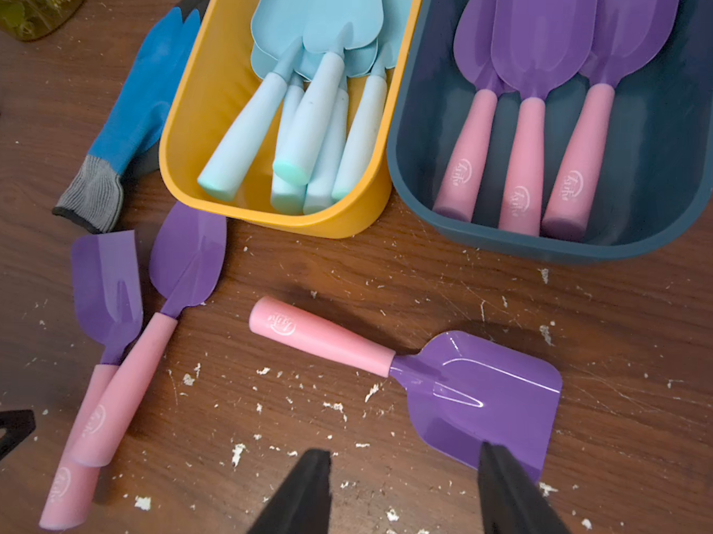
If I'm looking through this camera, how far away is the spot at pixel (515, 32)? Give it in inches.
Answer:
9.6 in
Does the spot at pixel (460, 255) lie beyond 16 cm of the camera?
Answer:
yes
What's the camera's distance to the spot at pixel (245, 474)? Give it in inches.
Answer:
10.4 in
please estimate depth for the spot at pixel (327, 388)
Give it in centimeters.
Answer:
26.1 cm
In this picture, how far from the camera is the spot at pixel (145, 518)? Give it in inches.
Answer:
11.1 in
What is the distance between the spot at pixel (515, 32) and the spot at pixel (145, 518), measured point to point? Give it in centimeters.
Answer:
42.7 cm
